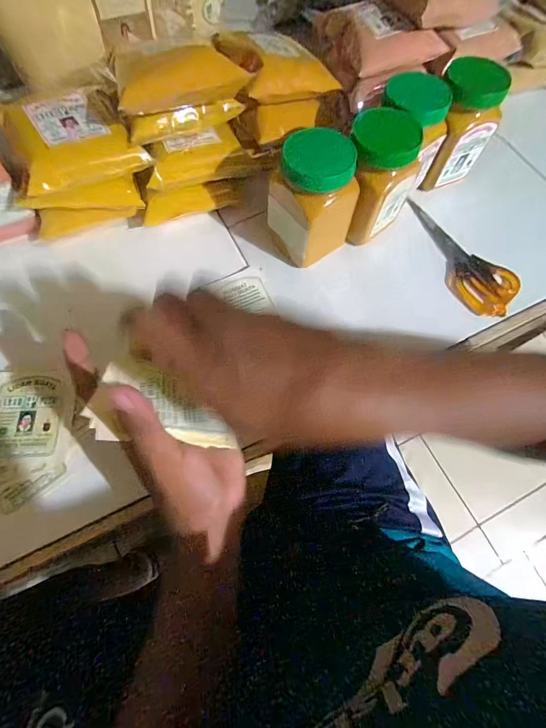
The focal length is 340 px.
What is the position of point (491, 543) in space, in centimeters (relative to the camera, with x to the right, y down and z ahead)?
(61.6, 50.6, 96.9)

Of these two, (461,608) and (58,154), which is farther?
(58,154)

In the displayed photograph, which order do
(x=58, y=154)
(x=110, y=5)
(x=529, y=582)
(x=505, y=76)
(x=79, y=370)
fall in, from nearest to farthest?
(x=79, y=370) → (x=58, y=154) → (x=505, y=76) → (x=110, y=5) → (x=529, y=582)

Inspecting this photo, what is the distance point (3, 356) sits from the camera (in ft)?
1.05

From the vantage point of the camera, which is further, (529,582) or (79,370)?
(529,582)

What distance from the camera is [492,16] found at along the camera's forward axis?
15.62 inches

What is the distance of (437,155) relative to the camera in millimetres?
380

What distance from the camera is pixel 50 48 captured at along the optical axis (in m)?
0.37

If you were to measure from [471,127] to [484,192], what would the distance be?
0.600 ft

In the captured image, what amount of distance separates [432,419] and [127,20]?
556mm

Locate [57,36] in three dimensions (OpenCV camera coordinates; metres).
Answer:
(-0.230, -0.350, 0.367)

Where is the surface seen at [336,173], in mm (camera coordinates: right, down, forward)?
(55, -166, 299)

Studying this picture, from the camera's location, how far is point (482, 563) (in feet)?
3.20

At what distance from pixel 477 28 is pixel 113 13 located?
0.41 metres

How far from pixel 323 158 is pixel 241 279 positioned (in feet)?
0.44

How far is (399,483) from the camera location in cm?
47.1

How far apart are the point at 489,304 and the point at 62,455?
0.43 meters

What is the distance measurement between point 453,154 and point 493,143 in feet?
0.58

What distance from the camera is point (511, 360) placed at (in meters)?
0.32

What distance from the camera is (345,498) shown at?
448 mm

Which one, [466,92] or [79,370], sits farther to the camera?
[466,92]

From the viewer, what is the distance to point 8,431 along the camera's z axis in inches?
11.36

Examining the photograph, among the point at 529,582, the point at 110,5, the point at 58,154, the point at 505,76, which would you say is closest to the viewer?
the point at 58,154
